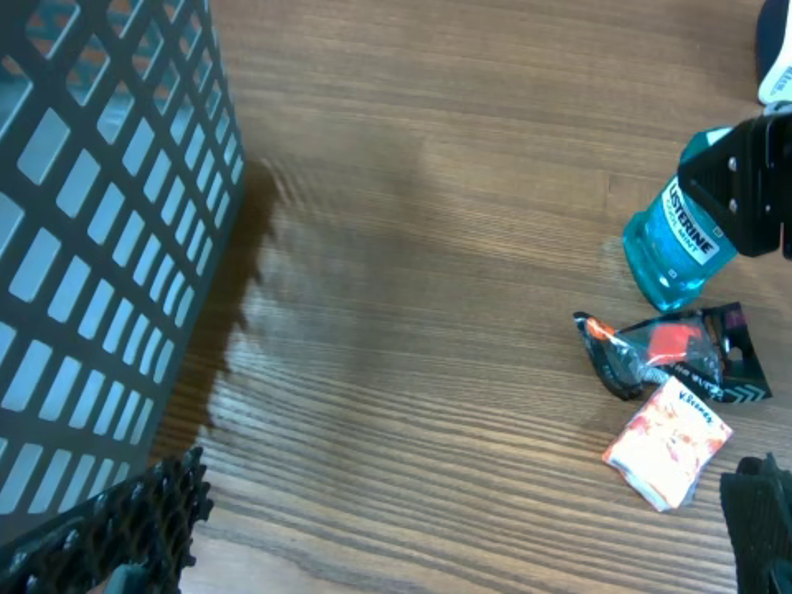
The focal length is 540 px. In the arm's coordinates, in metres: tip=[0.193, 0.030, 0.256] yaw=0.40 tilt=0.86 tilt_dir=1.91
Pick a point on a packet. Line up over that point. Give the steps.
Packet: pixel (677, 434)
Going straight down, the gripper lands at: (431, 516)
Offset right in the image ≈ 0.157 m
Offset up in the image ≈ 0.050 m
Image right, in the arm's axes = (cos(yaw), sin(yaw)) = (cos(0.40), sin(0.40)) = (0.921, 0.389)
Image up, in the arm's axes = (-sin(yaw), cos(yaw)) = (-0.389, 0.921)
Move = offset right · image right + offset up · image up = 0.157 · (0.921, 0.389) + 0.050 · (-0.389, 0.921) = (0.125, 0.107) m
Target = tip + move = (0.193, 0.030) + (0.125, 0.107) = (0.318, 0.137) m
Length of the move = √(0.125² + 0.107²) = 0.165 m
Lined up before the move (within 0.02 m)? 0.165 ≥ 0.02, so no
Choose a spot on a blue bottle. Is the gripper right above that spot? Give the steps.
Blue bottle: pixel (680, 249)
Going straight down, the gripper lands at: (431, 516)
Offset right in the image ≈ 0.161 m
Offset up in the image ≈ 0.167 m
Image right, in the arm's axes = (cos(yaw), sin(yaw)) = (cos(0.40), sin(0.40)) = (0.921, 0.389)
Image up, in the arm's axes = (-sin(yaw), cos(yaw)) = (-0.389, 0.921)
Move = offset right · image right + offset up · image up = 0.161 · (0.921, 0.389) + 0.167 · (-0.389, 0.921) = (0.083, 0.216) m
Target = tip + move = (0.193, 0.030) + (0.083, 0.216) = (0.276, 0.246) m
Length of the move = √(0.083² + 0.216²) = 0.231 m
Lined up (within 0.02 m)? 0.231 ≥ 0.02, so no
